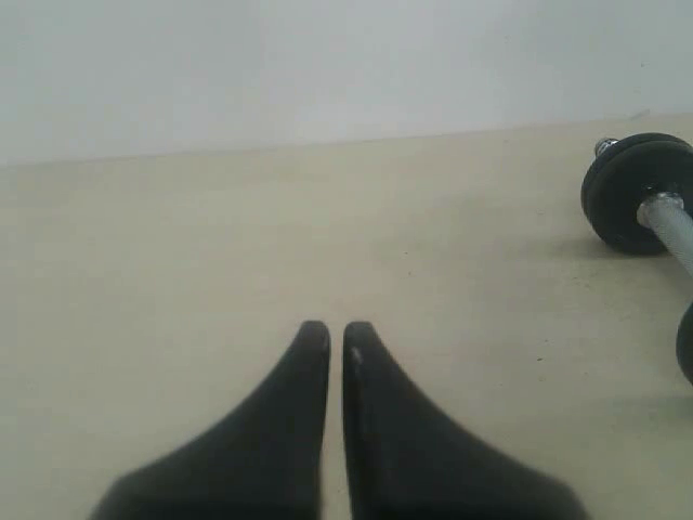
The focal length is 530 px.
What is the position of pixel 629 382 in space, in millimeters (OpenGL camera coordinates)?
(171, -88, -323)

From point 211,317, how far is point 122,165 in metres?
0.36

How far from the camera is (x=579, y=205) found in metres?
0.50

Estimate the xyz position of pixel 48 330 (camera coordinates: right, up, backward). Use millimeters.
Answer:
(-229, -73, -416)

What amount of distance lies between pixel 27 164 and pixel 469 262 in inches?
23.08

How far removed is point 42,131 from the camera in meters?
0.67

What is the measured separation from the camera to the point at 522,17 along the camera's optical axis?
601mm

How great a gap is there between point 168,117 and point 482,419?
526 mm

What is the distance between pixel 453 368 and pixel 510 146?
36.2cm

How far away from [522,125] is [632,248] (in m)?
0.29

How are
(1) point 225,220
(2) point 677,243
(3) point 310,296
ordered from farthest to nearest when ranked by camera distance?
(1) point 225,220, (3) point 310,296, (2) point 677,243

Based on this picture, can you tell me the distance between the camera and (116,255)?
1.647 ft

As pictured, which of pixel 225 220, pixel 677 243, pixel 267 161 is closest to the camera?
pixel 677 243

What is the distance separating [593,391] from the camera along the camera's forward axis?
1.051 ft

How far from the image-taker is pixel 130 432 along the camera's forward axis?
1.073 ft

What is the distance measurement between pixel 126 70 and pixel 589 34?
0.54 meters

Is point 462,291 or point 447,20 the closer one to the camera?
point 462,291

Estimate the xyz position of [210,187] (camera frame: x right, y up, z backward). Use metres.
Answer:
(-0.152, 0.055, -0.608)

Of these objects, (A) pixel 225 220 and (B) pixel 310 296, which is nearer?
(B) pixel 310 296

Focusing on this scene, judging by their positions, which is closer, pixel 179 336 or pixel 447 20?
pixel 179 336

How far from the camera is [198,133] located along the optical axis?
675 mm

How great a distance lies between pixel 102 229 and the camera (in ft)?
1.79

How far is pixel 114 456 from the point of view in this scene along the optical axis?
31.4 cm
